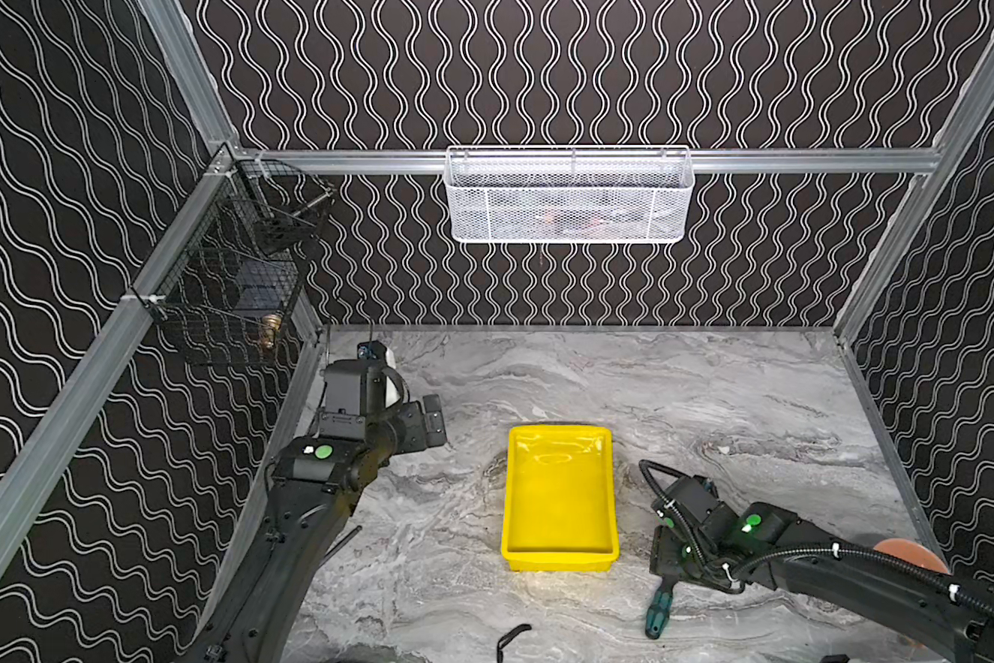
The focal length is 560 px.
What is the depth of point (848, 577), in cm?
51.9
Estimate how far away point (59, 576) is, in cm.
62.7
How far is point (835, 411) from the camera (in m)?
1.09
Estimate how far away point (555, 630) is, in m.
0.84
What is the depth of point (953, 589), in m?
0.46
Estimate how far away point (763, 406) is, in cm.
110.5
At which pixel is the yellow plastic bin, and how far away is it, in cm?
(560, 507), 97.1 cm
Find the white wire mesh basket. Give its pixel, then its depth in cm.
(545, 185), 60.6 cm
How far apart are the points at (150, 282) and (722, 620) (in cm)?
93.4
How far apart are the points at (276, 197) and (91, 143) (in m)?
0.36
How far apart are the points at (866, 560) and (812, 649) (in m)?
0.38
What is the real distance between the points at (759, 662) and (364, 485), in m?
0.63
